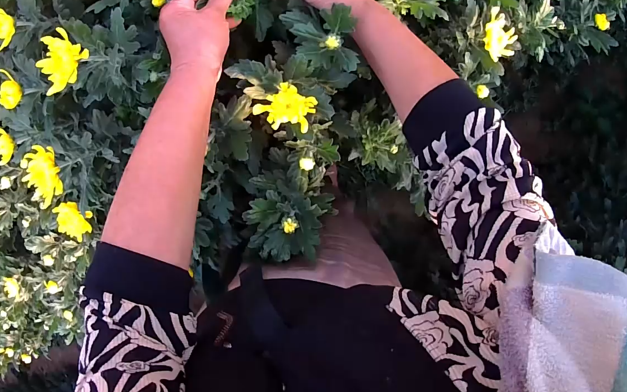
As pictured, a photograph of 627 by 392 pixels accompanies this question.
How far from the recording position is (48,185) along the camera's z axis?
0.318m

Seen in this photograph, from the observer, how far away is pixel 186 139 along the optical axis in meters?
0.286

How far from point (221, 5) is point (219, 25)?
1.28 inches

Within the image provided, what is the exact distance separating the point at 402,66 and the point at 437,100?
52 millimetres

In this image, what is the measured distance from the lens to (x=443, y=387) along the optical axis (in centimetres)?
18.7

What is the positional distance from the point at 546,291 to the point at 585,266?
29mm

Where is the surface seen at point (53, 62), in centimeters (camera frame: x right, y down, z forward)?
(-26.4, -14.9, 26.2)

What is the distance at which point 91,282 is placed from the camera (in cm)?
21.7

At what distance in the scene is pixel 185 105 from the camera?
282 millimetres

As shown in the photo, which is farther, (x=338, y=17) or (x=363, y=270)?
(x=363, y=270)

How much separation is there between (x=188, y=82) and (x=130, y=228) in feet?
0.461

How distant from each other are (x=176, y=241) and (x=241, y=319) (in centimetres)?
11.0

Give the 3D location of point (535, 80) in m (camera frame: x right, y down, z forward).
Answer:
(0.825, -0.435, 1.017)

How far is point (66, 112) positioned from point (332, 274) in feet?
1.464

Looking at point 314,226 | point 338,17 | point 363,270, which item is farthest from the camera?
point 363,270

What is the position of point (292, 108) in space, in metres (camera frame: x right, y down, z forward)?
(-0.019, -0.081, 0.311)

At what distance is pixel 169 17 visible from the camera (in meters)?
0.295

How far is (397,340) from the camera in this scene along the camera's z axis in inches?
9.43

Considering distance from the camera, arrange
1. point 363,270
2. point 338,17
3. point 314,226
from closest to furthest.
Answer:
point 338,17 < point 314,226 < point 363,270

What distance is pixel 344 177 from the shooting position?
1202mm

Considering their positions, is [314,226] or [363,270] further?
[363,270]

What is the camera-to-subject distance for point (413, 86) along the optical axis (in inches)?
12.18
